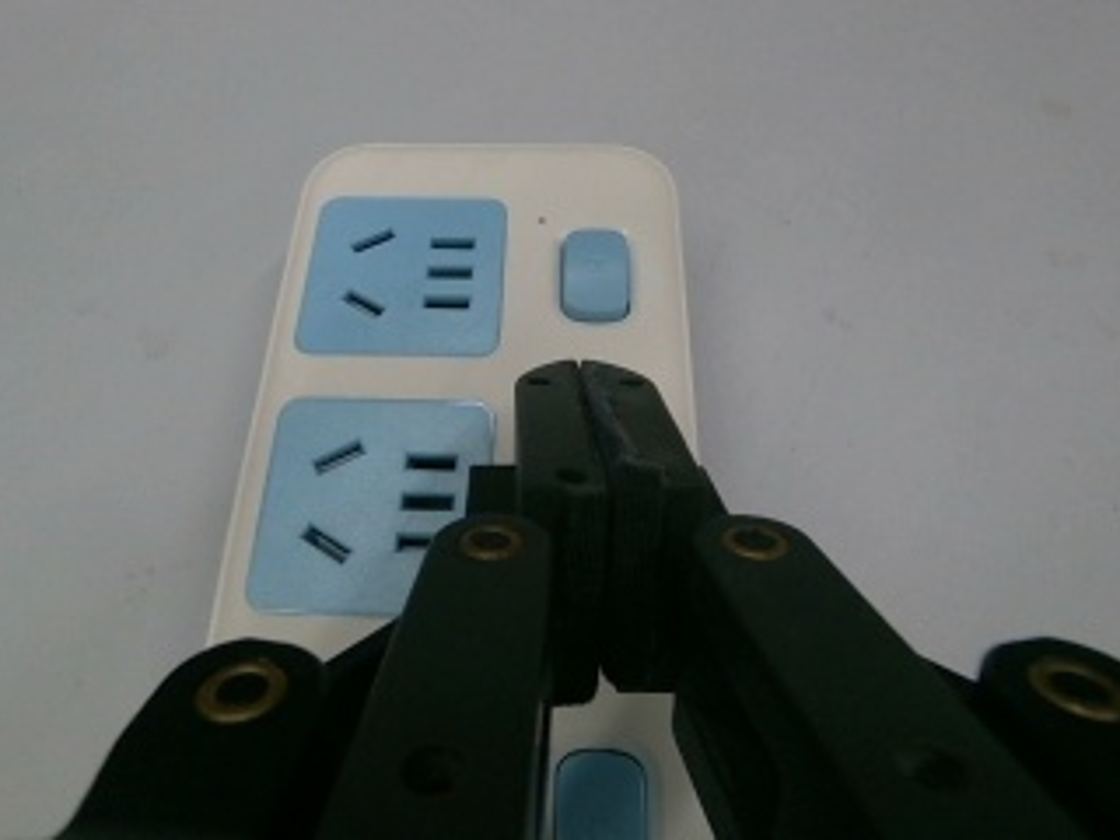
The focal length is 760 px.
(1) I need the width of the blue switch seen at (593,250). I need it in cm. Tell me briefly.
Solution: Around 1.2 centimetres, I'd say.
